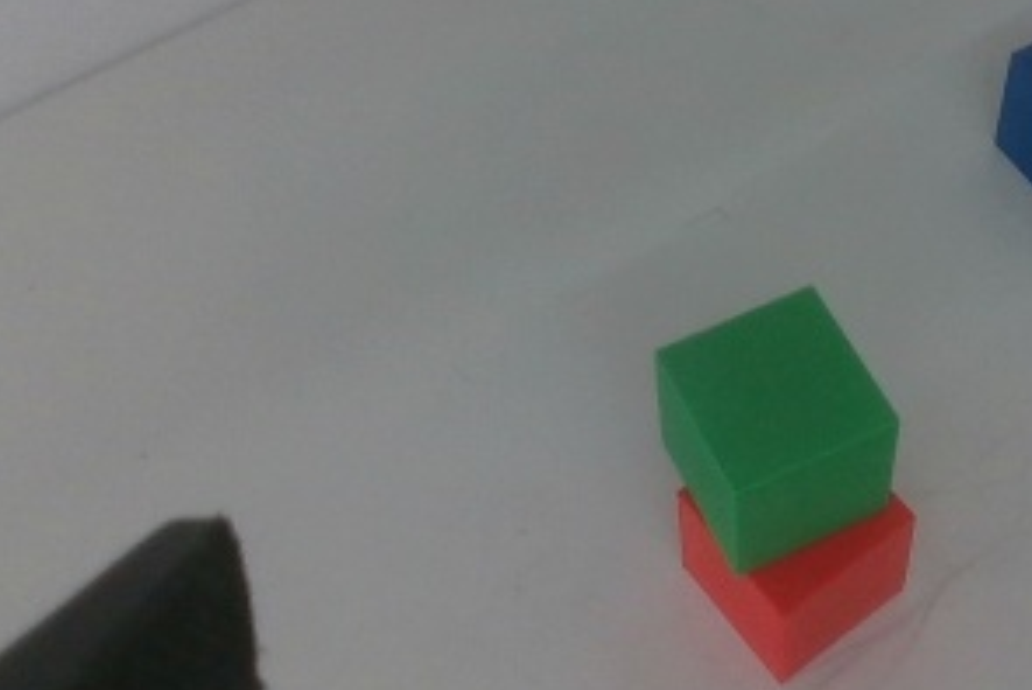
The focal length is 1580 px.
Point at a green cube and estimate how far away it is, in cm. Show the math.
Pixel: (781, 425)
Edge pixels: (730, 320), (828, 534)
Size in the image = √((828 - 730)² + (534 - 320)²) = 235 px
Real size ≈ 6.8 cm
Depth = focal length · real size / size in the image = 1580 · 6.8 / 235 = 45.7 cm
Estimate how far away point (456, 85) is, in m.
0.66
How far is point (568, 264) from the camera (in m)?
0.60
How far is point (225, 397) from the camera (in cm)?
57.2
